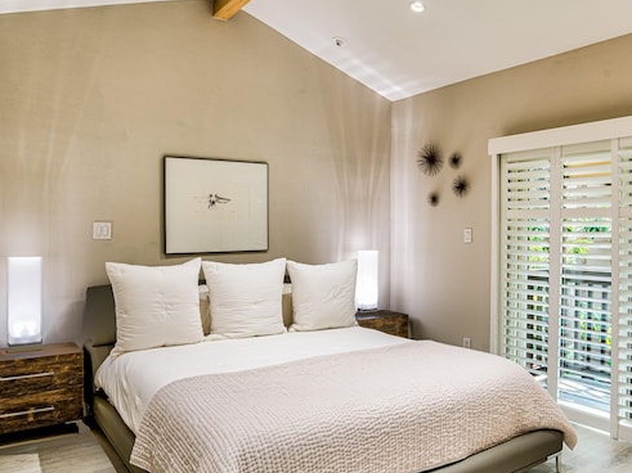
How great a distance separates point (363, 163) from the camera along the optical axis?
16.9 feet

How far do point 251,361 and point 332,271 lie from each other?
4.07ft

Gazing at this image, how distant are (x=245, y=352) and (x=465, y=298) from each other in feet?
6.81

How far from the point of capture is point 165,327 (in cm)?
345

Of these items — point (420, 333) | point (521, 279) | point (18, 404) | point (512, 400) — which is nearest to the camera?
point (512, 400)

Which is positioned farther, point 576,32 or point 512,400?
point 576,32

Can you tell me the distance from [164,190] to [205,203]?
320mm

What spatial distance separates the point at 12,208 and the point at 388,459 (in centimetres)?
285

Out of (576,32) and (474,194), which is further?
(474,194)

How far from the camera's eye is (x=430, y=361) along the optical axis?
2.89m

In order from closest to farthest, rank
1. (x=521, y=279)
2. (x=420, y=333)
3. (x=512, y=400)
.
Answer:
(x=512, y=400) < (x=521, y=279) < (x=420, y=333)

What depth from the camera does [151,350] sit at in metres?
3.38

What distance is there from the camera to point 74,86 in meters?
3.85

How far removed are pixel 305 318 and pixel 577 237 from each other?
195 centimetres

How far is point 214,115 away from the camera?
438cm

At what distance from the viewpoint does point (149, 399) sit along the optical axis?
263 centimetres

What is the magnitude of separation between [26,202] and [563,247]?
3569mm

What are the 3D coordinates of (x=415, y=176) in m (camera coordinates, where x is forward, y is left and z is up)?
(5.05, -0.92, 0.55)

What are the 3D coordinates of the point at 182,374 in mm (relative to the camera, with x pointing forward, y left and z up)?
(2785, 662, -688)

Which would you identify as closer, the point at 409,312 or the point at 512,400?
the point at 512,400

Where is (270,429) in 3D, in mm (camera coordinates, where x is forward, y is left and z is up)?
(2065, 166, -722)

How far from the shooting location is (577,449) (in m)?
3.24

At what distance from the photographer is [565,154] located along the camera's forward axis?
3659mm
